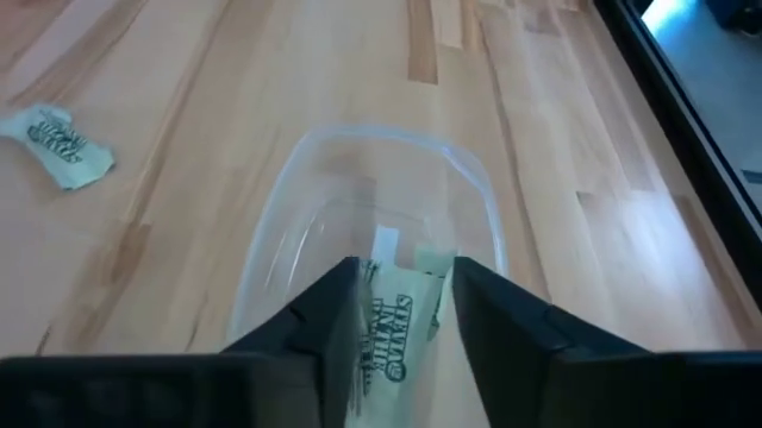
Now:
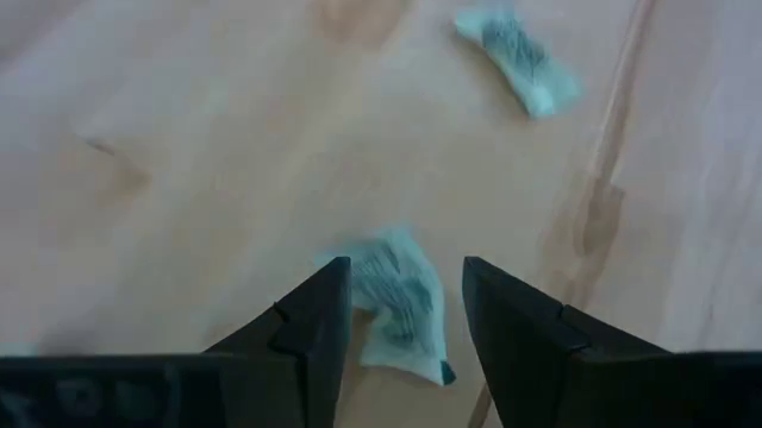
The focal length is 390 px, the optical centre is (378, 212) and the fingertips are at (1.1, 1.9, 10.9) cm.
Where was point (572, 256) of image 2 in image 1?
[99, 287]
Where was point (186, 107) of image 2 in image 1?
out of view
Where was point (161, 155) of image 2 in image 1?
out of view
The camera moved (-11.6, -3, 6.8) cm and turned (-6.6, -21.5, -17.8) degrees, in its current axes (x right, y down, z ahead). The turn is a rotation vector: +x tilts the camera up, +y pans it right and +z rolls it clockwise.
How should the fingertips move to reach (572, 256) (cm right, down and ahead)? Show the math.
Same point in image 1: (99, 287)
Lens distortion: small
With the camera's turn undone = (99, 287) rotated by (6.6, 21.5, 17.8) degrees = (278, 180)
Disparity in x = 278 - 572 = -294 px
Pixels from centre = 278 - 378 = -100 px
Depth = (focal length * move right - pixels from centre * move ahead) / disparity = (390 * (-11.6) - (-100) * 6.8) / (-294) = (-4524 - (-680)) / (-294) = -3844 / (-294) = 13.1 cm
Right of the camera = (x - centre x) * depth / focal length = (572 - 378) * 13.1 / 390 = 6.5 cm
Down from the camera = (y - centre y) * depth / focal length = (256 - 212) * 13.1 / 390 = 1.5 cm
From the fingertips = (right, down, depth) - fingertips = (6.5, 1.5, 13.1) - (1.1, 1.9, 10.9) = (5.4, -0.4, 2.2) cm
Between the fingers? no
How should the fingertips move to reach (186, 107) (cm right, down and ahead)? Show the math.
Same point in image 1: out of view, so can't triangulate
Estimated depth ~ 15.2 cm
Right of the camera = (x - centre x) * depth / focal length = (186 - 378) * 15.2 / 390 = -7.5 cm
Down from the camera = (y - centre y) * depth / focal length = (107 - 212) * 15.2 / 390 = -4.1 cm
From the fingertips = (right, down, depth) - fingertips = (-7.5, -4.1, 15.2) - (1.1, 1.9, 10.9) = (-8.6, -6.0, 4.3) cm
Between the fingers? no
